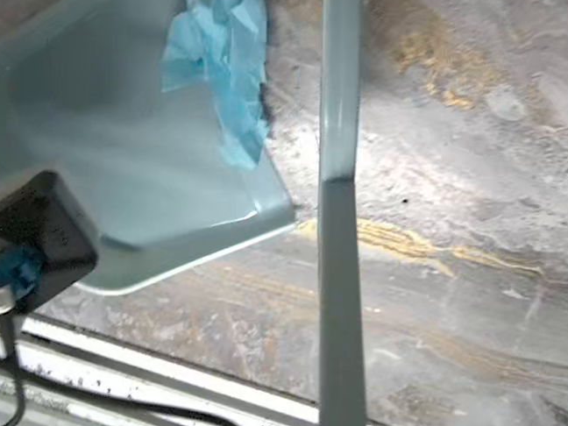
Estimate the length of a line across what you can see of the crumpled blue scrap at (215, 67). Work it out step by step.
Physical size ~ 4.7 cm
Endpoints: (162, 68), (264, 67)
Apparent size = sqrt((264 - 162)**2 + (68 - 67)**2) = 102 px
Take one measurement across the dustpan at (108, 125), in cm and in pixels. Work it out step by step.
Physical size ~ 13.3 cm
Endpoints: (54, 4), (175, 273)
Apparent size = sqrt((175 - 54)**2 + (273 - 4)**2) = 295 px
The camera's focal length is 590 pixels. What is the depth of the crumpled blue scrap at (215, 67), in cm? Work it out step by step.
Distance from the camera = focal length * physical size / apparent size = 590 * 4.7 / 102 = 27.2 cm
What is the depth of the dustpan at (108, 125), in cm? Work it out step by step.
Distance from the camera = focal length * physical size / apparent size = 590 * 13.3 / 295 = 26.6 cm
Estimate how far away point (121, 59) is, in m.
0.267
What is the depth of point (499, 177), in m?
0.258
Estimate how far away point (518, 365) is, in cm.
28.9
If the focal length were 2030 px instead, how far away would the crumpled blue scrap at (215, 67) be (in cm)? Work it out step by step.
Distance from the camera = focal length * physical size / apparent size = 2030 * 4.7 / 102 = 93.5 cm
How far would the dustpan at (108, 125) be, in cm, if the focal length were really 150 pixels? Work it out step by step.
Distance from the camera = focal length * physical size / apparent size = 150 * 13.3 / 295 = 6.8 cm
